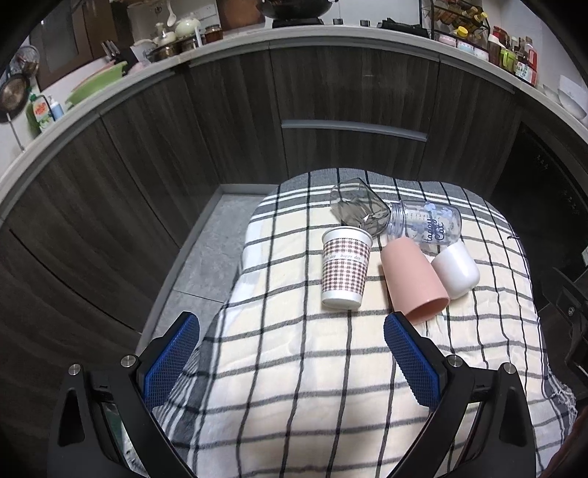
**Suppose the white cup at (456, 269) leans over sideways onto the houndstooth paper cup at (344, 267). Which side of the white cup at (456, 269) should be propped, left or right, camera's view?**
Left

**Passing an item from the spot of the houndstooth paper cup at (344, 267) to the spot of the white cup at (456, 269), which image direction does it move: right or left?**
Right

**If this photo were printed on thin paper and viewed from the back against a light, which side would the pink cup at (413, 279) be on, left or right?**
Left

